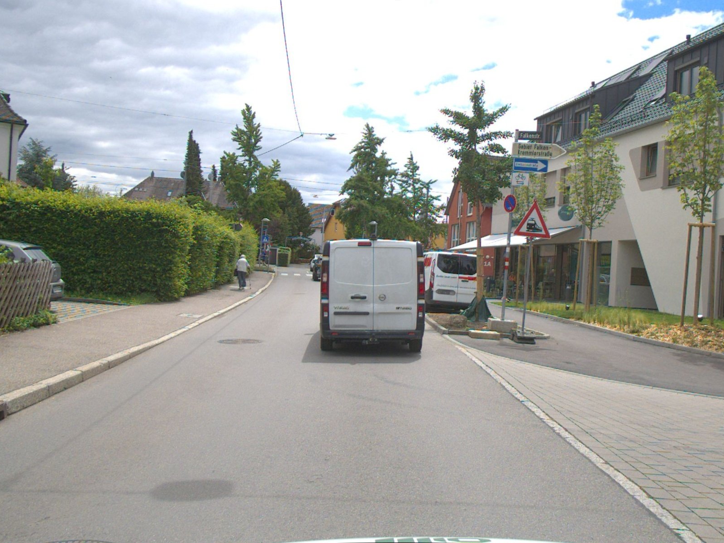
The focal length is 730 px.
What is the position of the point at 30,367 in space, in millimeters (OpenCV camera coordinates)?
(-4259, 1180, 9611)

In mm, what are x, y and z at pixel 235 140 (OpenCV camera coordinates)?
(-11012, -10832, 64155)

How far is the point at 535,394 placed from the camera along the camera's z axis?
9.10m

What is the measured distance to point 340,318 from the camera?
12.3 m

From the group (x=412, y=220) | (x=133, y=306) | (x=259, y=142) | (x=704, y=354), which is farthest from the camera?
(x=412, y=220)

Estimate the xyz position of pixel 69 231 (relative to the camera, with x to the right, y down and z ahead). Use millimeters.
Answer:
(-8001, -1035, 20397)

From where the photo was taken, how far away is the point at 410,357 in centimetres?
1239

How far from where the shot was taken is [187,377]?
1022cm

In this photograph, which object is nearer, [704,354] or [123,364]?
[123,364]

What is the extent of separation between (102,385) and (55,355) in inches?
65.2

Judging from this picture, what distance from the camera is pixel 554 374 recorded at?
37.1 feet

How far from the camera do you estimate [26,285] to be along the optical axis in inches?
508

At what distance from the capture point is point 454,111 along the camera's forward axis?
779 inches

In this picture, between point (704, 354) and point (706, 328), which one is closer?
point (704, 354)

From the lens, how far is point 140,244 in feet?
69.0

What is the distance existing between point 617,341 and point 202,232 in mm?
14617

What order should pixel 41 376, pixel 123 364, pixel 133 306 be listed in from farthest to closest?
pixel 133 306
pixel 123 364
pixel 41 376

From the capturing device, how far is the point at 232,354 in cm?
1247

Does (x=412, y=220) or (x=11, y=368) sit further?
(x=412, y=220)

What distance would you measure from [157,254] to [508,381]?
14.0 meters

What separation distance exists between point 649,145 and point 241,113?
4402cm

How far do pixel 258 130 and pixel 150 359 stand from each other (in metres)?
54.0

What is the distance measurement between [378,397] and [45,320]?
7.67m
